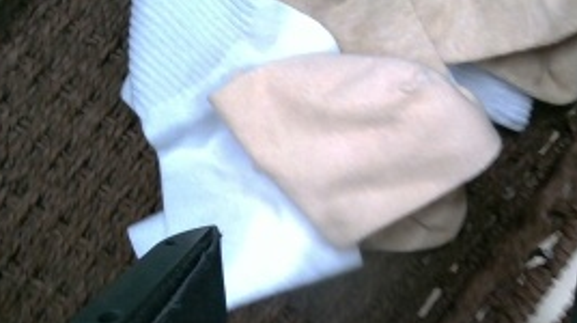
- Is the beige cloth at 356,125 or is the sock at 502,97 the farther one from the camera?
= sock
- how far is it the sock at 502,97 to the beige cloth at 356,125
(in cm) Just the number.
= 8.1
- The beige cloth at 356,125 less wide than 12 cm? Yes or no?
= yes
